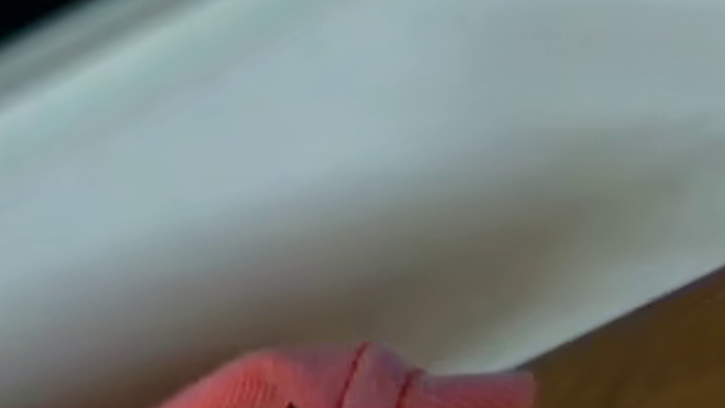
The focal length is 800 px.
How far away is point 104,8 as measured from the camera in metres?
0.375

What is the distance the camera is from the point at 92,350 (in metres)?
0.475

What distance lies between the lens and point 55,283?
1.435 ft

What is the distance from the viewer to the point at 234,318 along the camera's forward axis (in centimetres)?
49.0

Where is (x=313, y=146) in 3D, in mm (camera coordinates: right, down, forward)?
(-26, -31, 423)

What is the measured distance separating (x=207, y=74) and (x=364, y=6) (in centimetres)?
8.2

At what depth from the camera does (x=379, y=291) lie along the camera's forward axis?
0.509m

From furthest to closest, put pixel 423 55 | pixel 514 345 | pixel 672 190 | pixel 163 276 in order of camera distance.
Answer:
pixel 514 345 > pixel 672 190 > pixel 163 276 > pixel 423 55

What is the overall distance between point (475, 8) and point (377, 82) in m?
0.061

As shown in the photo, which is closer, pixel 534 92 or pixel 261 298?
pixel 534 92

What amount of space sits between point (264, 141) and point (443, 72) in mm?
100

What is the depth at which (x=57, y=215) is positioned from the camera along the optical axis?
41.0 centimetres

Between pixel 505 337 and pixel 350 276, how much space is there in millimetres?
146

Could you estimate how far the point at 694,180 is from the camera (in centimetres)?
52.1

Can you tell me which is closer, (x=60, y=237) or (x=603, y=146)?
(x=60, y=237)

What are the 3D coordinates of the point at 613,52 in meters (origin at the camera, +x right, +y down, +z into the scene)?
(0.137, -0.083, 0.433)

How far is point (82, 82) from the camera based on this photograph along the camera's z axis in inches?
14.47

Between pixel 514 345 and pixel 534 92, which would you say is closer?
pixel 534 92

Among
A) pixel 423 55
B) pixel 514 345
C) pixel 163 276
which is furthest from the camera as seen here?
pixel 514 345

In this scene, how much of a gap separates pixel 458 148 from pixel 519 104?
0.042m

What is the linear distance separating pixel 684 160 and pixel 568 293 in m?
0.122

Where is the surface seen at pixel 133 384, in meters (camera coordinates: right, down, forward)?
(-0.143, 0.112, 0.502)

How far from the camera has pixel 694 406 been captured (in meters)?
0.546
